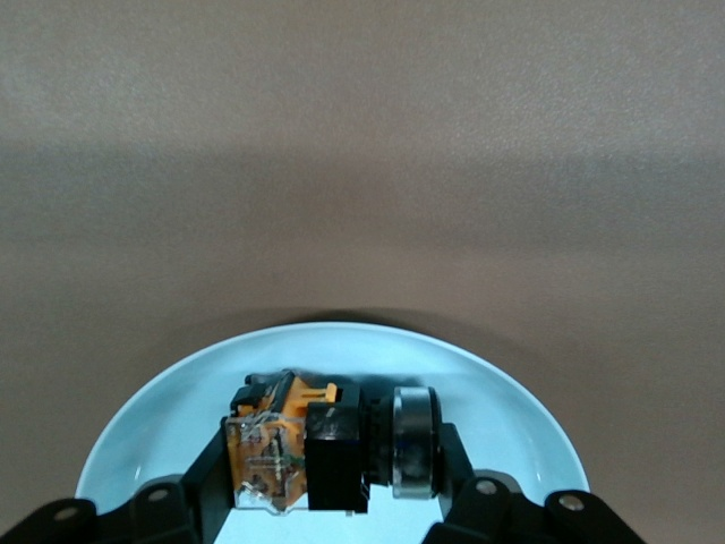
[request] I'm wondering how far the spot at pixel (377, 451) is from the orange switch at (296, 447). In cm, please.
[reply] 2.5
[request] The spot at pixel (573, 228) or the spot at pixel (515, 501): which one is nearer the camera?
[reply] spot at pixel (515, 501)
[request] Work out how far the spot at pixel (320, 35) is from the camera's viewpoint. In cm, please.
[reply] 12.8
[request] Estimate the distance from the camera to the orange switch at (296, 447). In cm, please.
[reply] 13.1
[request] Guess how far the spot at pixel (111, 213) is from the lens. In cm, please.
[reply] 14.1
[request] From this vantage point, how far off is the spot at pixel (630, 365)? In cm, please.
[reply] 15.8
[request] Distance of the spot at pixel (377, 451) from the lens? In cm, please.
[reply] 13.4
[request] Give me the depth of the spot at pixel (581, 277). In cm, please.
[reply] 14.9
